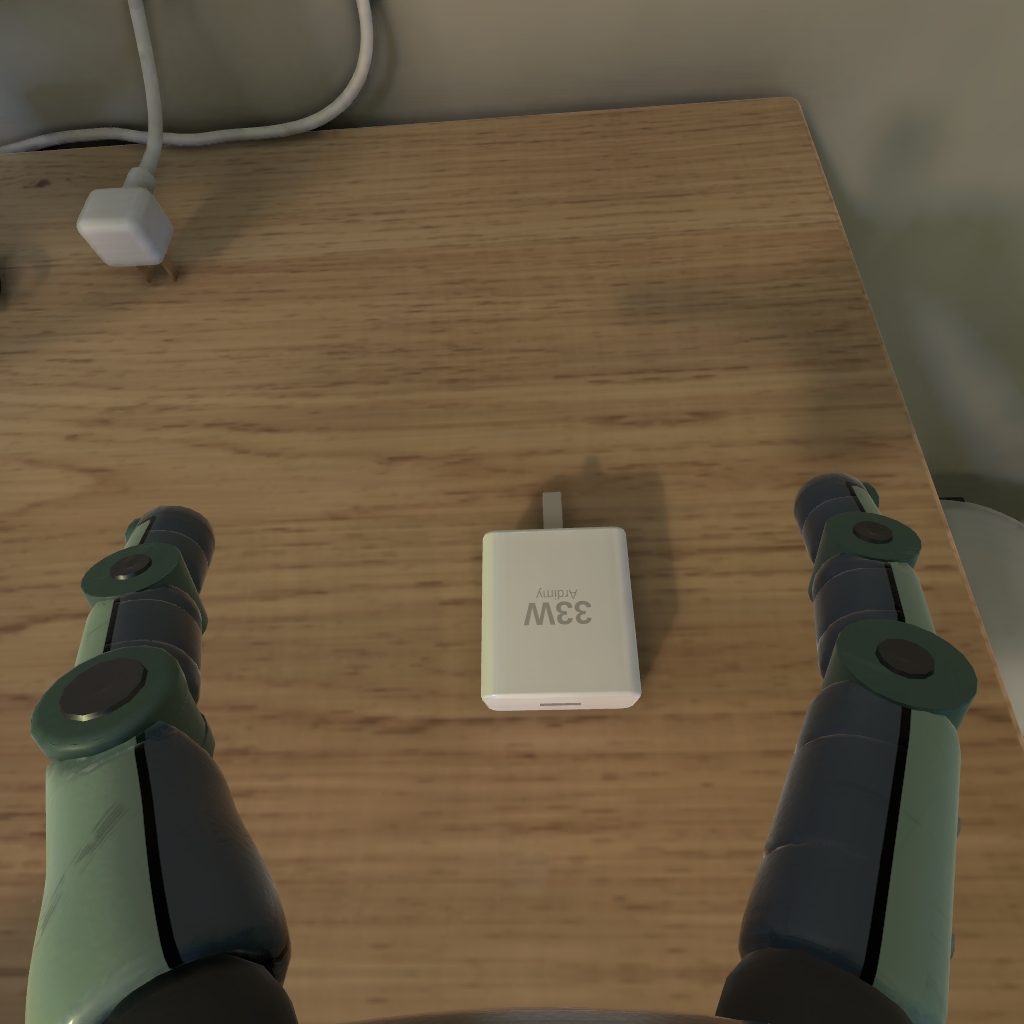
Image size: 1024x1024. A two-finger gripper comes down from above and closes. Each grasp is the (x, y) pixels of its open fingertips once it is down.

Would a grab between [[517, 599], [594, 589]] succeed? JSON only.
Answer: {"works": false, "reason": "too_narrow"}

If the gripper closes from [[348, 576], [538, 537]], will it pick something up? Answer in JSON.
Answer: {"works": false, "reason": "finger_hits_object"}

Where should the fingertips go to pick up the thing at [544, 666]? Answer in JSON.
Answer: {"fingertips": [[456, 627], [661, 623]]}

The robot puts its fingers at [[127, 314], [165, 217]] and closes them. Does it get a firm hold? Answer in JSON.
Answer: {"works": true}

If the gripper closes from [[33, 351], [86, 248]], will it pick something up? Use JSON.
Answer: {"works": false, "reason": "misses"}

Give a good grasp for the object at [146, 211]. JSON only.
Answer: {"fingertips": [[101, 265], [204, 260]]}

